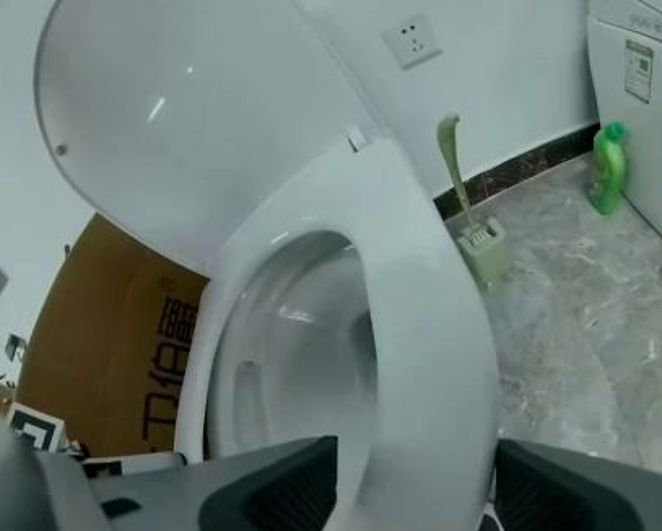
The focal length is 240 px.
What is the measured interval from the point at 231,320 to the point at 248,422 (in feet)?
0.442

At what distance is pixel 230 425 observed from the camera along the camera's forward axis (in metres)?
0.266

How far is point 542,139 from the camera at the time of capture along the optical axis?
1.583 feet

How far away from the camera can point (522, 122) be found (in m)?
0.464

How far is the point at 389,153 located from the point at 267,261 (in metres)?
0.185

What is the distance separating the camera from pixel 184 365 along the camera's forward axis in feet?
1.327

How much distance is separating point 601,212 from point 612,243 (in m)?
0.095

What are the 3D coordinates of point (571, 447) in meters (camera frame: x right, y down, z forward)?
(0.405, 0.311, 0.216)

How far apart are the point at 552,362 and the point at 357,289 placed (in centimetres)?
40.9

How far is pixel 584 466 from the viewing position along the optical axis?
0.093 feet

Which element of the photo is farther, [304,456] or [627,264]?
[627,264]

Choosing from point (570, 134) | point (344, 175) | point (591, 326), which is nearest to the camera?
point (344, 175)

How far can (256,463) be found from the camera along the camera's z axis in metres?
0.062

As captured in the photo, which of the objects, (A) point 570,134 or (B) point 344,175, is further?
(A) point 570,134

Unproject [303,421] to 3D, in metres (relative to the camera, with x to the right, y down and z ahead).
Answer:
(-0.049, 0.209, 0.306)

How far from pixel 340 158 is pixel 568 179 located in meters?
0.663

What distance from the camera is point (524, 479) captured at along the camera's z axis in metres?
0.041

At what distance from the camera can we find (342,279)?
0.390 m

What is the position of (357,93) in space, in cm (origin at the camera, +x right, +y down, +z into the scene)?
(1.7, -18.5, 25.1)

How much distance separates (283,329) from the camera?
0.391 m

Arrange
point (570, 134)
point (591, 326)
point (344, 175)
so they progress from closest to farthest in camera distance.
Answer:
point (344, 175)
point (591, 326)
point (570, 134)

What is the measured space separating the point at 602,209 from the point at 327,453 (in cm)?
72.7

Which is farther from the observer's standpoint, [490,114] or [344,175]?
[490,114]
